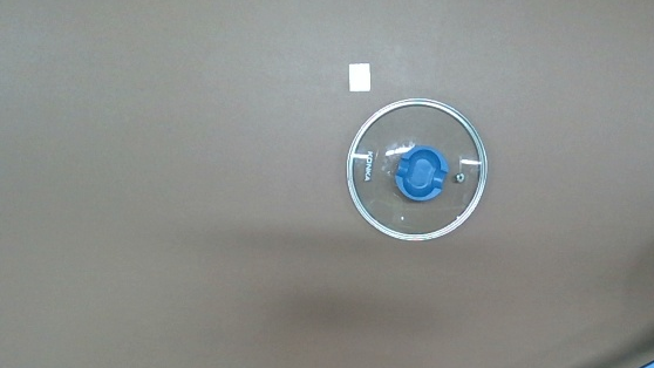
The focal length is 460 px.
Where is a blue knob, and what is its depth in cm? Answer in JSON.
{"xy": [423, 165], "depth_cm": 51.4}
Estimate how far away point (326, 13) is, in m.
0.523
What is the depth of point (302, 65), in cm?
53.4
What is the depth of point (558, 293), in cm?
60.0
